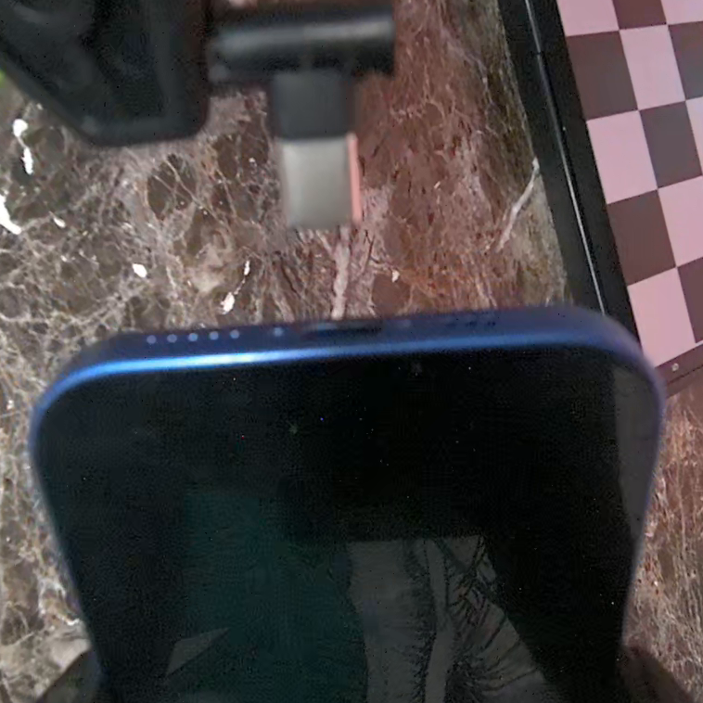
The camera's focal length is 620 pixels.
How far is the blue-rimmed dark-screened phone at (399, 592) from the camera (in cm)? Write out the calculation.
True size ≈ 6.7 cm
Opposite edges: (81, 608), (629, 582)
Apparent size = √((629 - 81)² + (608 - 582)²) = 549 px
Depth = focal length · true size / apparent size = 620 · 6.7 / 549 = 7.6 cm
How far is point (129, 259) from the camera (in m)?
0.192
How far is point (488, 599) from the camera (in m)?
0.076
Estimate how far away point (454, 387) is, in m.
0.064
